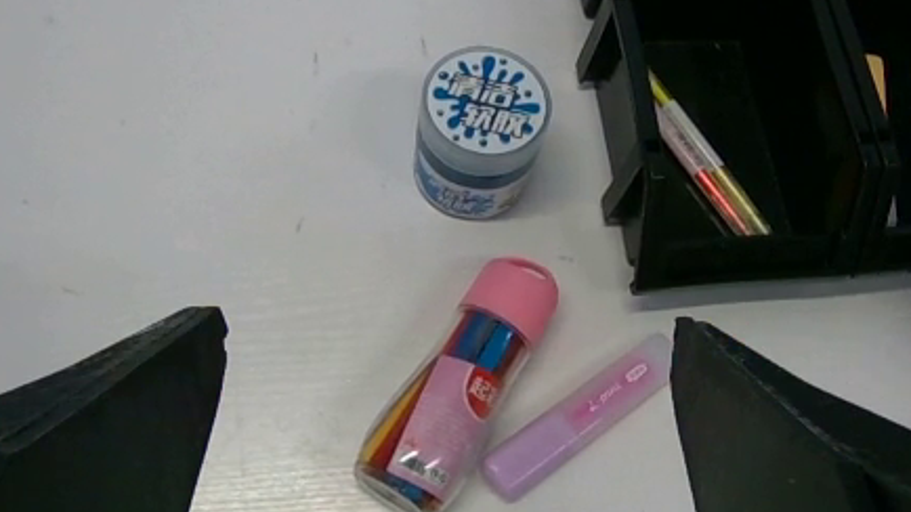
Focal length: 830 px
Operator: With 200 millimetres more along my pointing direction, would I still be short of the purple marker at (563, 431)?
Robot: No
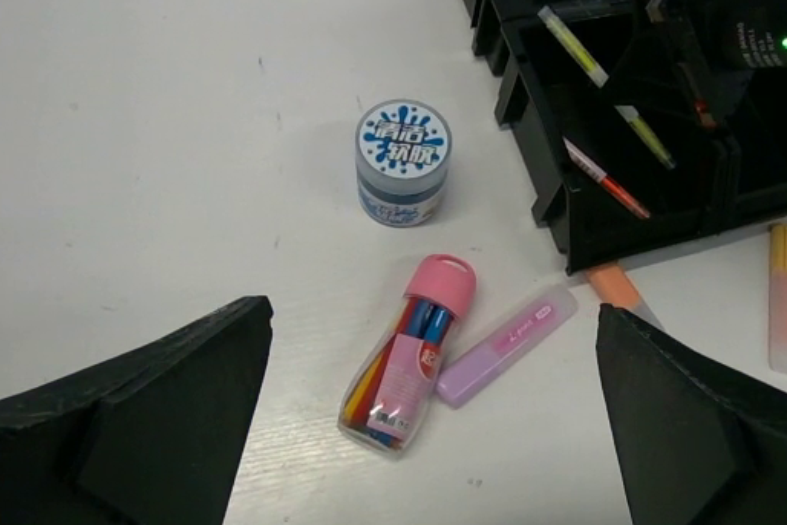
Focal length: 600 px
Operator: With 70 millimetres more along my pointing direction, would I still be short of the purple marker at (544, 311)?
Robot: Yes
